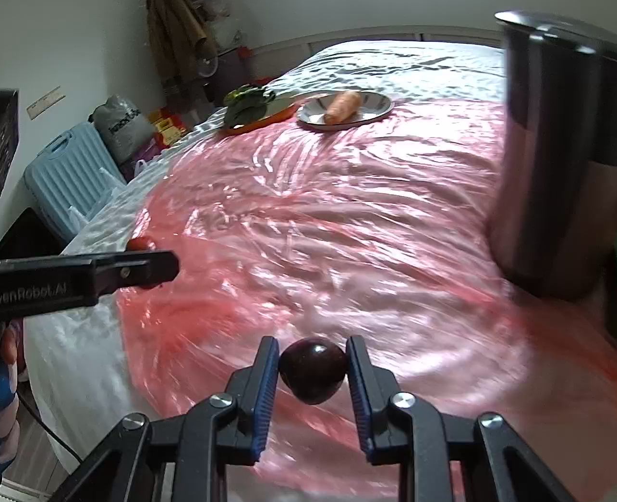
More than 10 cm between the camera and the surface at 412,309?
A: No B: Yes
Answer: B
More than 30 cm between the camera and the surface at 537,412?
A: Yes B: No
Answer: B
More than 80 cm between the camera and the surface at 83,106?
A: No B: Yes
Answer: B
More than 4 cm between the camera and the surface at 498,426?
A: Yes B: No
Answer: A
